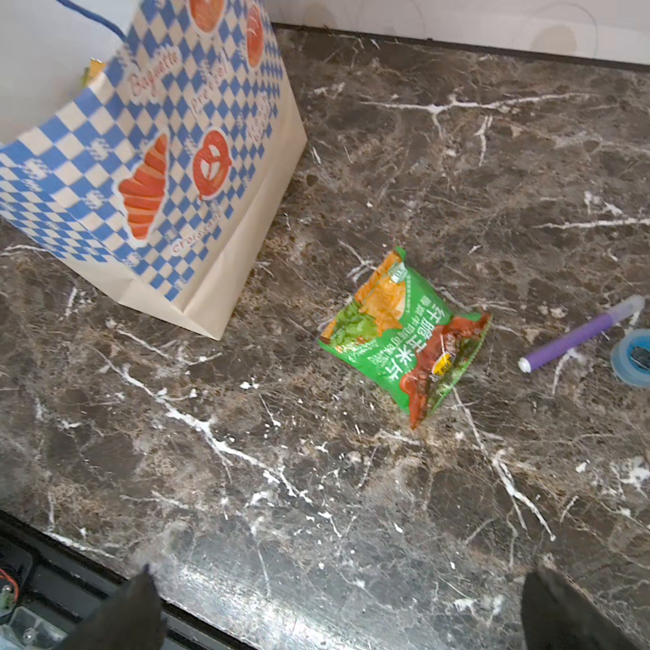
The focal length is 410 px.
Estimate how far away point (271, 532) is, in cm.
41.6
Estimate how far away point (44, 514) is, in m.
0.462
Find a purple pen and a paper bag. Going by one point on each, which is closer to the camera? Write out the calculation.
Purple pen: at (582, 335), depth ≈ 40.2 cm
Paper bag: at (165, 188), depth ≈ 30.9 cm
Compare the depths: 30.9 < 40.2
Closer to the camera: paper bag
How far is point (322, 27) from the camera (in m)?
0.610
